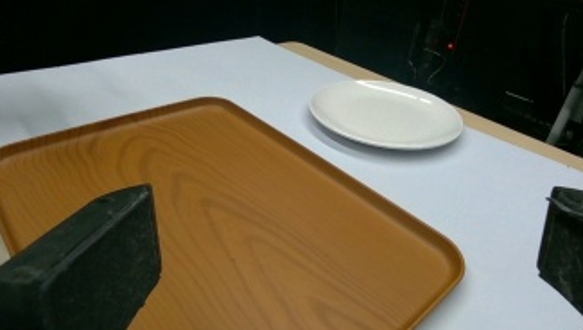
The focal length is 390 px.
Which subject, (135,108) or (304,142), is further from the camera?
(135,108)

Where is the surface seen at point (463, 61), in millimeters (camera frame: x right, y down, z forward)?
(895, -536, 1984)

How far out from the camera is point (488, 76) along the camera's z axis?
1956 millimetres

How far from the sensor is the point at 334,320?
256mm

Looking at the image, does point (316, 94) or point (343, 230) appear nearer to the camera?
point (343, 230)

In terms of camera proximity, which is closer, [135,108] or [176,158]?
[176,158]

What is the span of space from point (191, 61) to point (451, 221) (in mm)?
494

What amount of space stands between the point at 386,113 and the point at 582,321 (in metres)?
0.331

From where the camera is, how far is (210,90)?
22.23 inches

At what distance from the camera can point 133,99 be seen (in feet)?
1.734

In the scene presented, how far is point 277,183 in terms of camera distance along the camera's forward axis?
0.380 m

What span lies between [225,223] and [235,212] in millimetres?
16

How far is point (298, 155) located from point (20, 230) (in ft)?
0.830

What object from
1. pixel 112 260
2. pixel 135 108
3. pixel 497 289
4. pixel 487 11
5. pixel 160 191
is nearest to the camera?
pixel 112 260

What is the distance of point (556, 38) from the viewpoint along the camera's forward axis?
171.8 cm

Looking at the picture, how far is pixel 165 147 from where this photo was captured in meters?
0.422

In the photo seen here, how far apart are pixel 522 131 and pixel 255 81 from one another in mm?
1776

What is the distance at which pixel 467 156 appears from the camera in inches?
17.76

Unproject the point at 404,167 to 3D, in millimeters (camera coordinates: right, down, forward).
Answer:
(125, 3, 425)

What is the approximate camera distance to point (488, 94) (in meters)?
1.990

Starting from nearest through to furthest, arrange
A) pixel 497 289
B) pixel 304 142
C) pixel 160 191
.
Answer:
1. pixel 497 289
2. pixel 160 191
3. pixel 304 142

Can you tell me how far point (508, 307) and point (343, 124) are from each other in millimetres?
287

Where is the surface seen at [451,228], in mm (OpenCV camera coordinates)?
(144, 57, 343)
